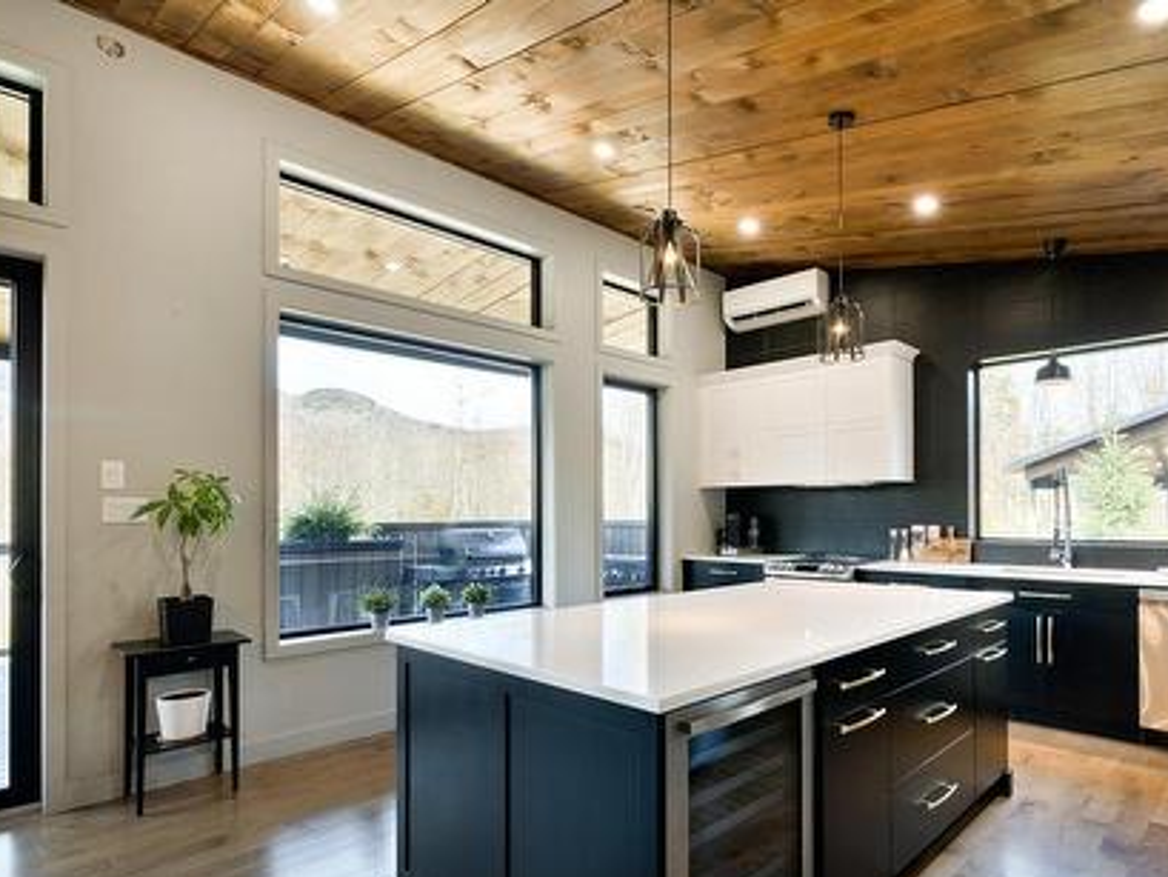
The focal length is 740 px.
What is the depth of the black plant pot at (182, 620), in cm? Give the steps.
Edge pixels: (157, 619), (213, 619)
Real span ~ 23.6 cm
Span in the image = 213 - 157 = 56 px
Depth = focal length * real span / span in the image = 740 * 23.6 / 56 = 311.9 cm
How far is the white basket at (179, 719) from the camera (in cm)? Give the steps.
Edge pixels: (155, 715), (210, 715)
Real span ~ 23.0 cm
Span in the image = 210 - 155 = 55 px
Depth = focal length * real span / span in the image = 740 * 23.0 / 55 = 309.5 cm
